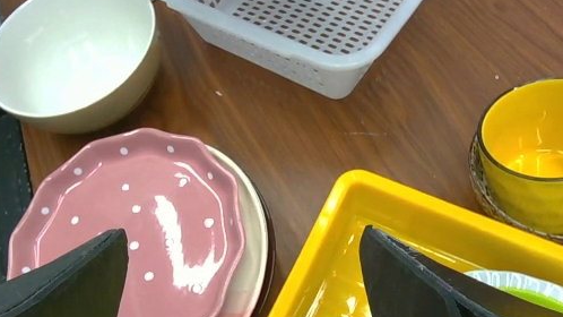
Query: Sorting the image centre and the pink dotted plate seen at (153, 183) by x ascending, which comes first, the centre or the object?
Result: The object
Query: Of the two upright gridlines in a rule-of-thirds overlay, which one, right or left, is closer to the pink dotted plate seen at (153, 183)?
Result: Left
